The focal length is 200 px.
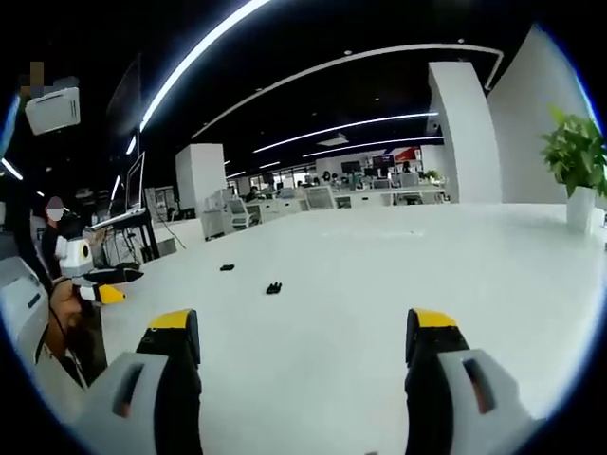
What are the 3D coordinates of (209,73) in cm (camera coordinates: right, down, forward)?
(-141.8, -233.6, 211.4)

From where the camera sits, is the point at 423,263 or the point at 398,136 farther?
the point at 398,136

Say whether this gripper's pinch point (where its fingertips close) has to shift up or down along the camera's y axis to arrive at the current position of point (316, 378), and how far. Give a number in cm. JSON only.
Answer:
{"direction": "down", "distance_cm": 7.5}

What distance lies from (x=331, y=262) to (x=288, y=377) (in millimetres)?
317

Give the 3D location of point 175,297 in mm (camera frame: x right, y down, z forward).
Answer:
(-240, 132, 308)

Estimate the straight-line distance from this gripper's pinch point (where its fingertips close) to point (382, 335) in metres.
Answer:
0.109

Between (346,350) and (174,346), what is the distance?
0.530 ft

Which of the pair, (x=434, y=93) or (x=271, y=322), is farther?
(x=434, y=93)

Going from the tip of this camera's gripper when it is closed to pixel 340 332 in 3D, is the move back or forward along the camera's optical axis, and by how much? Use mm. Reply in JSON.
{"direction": "forward", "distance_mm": 71}

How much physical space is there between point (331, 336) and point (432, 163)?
549.9 centimetres

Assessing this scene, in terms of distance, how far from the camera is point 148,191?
4.224 metres

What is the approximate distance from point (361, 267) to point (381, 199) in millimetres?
2452

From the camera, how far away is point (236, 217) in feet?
12.231

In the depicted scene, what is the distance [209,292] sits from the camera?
330mm

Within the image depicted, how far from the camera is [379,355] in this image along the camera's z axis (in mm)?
150

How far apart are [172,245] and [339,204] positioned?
232.3 cm

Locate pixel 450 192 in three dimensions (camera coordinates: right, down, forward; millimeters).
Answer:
(2268, -530, 2425)

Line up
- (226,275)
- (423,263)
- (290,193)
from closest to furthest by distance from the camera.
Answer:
(423,263), (226,275), (290,193)

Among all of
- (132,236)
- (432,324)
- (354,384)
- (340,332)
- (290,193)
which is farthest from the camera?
(290,193)

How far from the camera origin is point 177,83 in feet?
6.905

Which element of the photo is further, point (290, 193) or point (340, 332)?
point (290, 193)

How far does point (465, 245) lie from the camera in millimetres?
396

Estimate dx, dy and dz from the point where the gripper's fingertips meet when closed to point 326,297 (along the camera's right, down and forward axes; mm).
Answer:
(25, 50, 160)

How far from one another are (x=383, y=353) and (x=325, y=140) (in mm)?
5295

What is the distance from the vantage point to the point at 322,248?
55.6cm

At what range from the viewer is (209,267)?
483 millimetres

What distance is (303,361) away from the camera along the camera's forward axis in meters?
0.160
